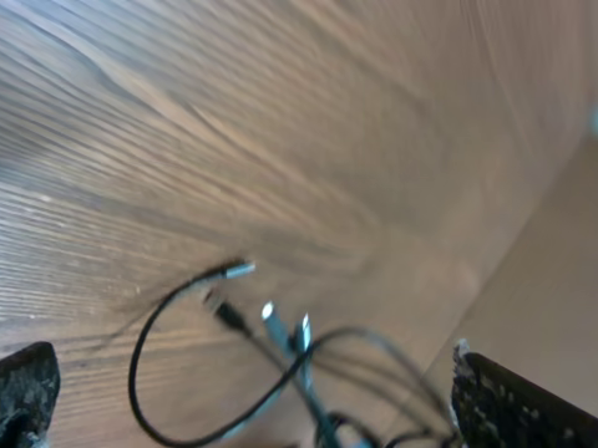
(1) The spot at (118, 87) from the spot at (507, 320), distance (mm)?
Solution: Around 889mm
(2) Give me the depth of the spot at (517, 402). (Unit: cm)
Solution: Around 8cm
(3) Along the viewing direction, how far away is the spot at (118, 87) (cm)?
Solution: Around 21cm
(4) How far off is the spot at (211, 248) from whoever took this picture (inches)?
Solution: Around 12in
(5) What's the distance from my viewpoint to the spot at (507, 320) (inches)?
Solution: Around 34in
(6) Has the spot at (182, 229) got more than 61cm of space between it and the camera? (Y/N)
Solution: N
